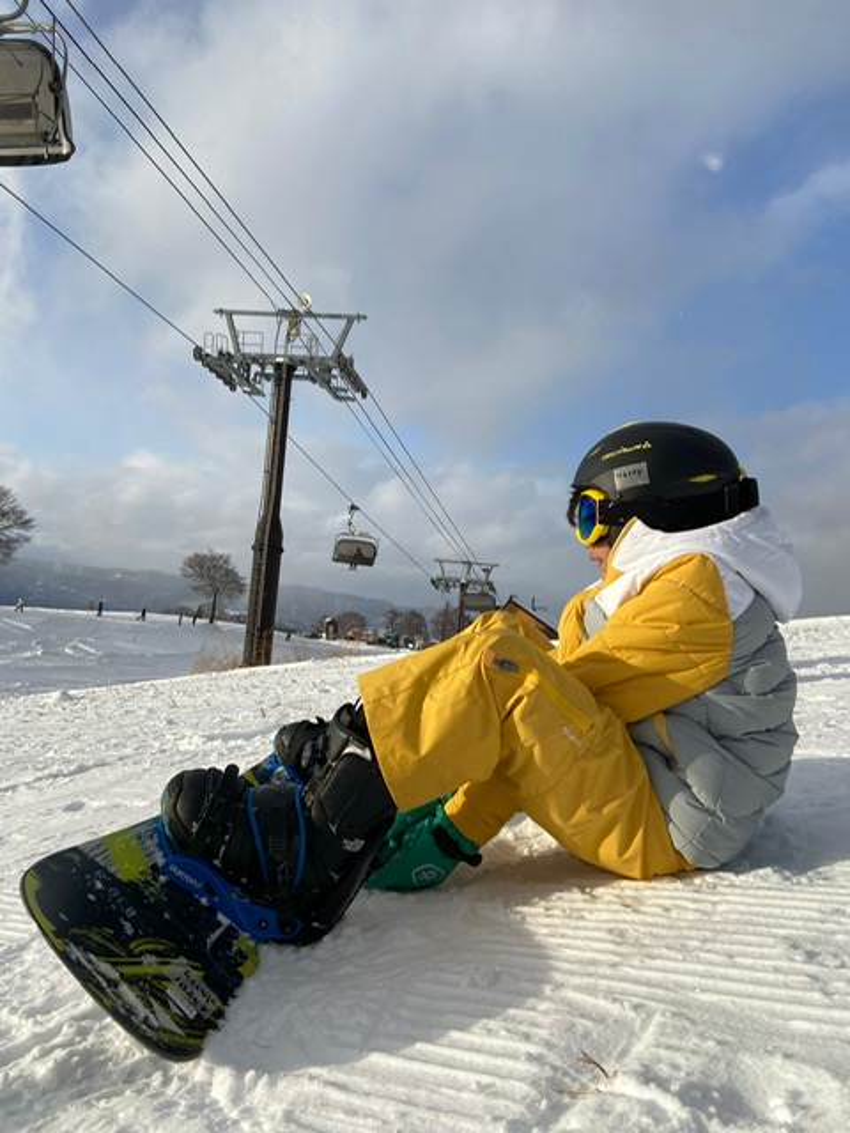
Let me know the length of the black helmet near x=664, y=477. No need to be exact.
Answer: 1 foot
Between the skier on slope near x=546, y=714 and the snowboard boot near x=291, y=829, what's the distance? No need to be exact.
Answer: 1 foot
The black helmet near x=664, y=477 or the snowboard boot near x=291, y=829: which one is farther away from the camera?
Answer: the black helmet
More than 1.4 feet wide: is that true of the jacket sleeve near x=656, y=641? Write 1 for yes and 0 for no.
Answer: 0
